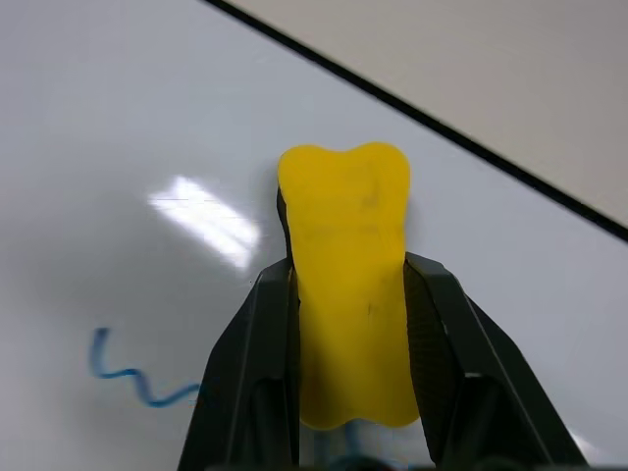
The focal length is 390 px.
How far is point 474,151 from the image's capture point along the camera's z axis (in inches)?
4.84

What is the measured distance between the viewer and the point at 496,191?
0.393ft

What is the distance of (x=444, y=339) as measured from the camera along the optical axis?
0.067 metres

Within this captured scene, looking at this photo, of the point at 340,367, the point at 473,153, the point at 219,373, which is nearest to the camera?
the point at 219,373

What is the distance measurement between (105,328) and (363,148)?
0.084 metres

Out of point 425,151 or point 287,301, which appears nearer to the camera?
point 287,301

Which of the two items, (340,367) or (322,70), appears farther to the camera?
(322,70)

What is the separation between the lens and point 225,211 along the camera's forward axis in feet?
0.384

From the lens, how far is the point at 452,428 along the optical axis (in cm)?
6.7

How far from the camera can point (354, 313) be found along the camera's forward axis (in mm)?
92

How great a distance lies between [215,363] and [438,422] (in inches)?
1.64

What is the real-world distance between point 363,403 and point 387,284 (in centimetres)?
2.8

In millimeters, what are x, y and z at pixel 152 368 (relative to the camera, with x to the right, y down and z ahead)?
(-41, 35, 100)

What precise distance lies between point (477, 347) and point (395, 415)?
33 mm

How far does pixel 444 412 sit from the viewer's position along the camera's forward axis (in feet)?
0.220

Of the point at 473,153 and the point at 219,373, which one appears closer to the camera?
the point at 219,373

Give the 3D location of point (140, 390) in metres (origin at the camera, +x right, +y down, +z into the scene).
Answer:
(-0.043, 0.040, 0.098)

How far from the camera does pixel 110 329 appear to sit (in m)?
0.103

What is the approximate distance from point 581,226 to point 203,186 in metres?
0.118

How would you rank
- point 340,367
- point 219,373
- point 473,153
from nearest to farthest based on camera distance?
point 219,373 < point 340,367 < point 473,153

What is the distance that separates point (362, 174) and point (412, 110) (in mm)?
40

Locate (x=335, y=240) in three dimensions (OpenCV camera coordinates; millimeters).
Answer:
(6, 1, 96)

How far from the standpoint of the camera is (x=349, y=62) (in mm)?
129
